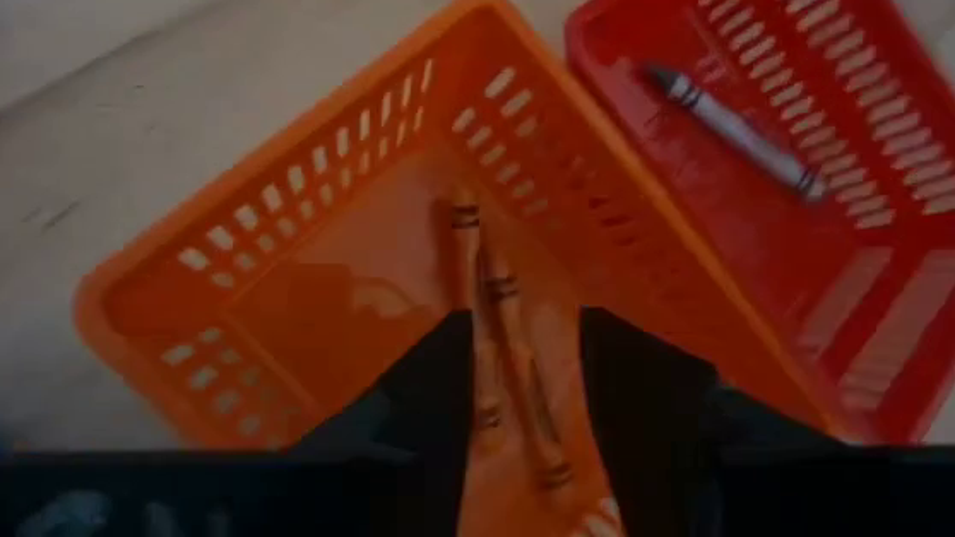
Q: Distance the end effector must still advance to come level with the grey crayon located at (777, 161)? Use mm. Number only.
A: 116
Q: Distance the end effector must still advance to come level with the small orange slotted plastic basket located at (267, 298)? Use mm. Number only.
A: 49
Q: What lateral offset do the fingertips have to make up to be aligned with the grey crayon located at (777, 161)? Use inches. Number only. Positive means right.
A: 4.1
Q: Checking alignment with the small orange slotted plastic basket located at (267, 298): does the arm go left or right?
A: left
